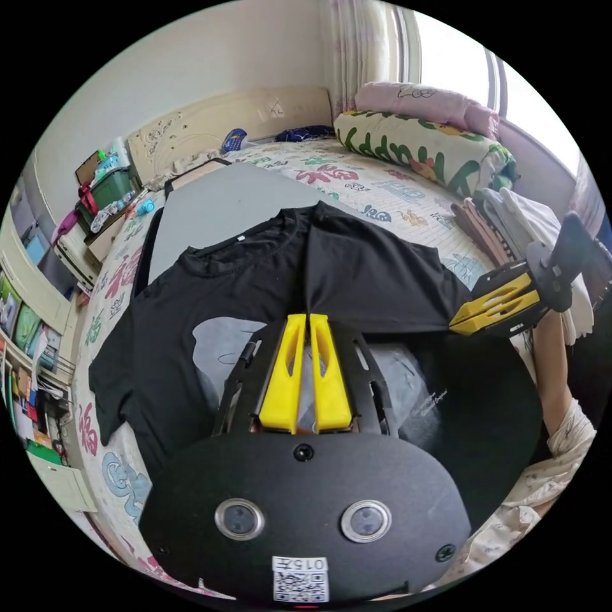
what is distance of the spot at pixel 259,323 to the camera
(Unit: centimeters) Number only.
43.8
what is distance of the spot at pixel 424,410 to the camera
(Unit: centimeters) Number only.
30.4
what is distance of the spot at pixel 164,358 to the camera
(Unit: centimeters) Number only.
39.7
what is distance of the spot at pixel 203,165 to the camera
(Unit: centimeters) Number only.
178.4
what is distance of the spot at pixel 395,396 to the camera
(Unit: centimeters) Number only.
32.8
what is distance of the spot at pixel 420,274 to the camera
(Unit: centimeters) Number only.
47.0
